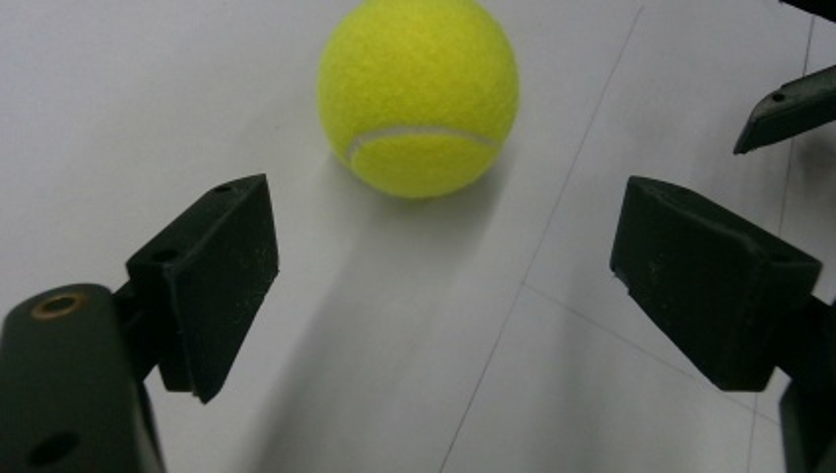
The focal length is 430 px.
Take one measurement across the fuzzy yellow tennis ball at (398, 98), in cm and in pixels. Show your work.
Real size ≈ 6.0 cm
Opposite edges: (320, 98), (517, 98)
Size in the image = 517 - 320 = 197 px
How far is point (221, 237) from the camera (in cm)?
7.9
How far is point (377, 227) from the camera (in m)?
0.159
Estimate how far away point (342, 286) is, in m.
0.147
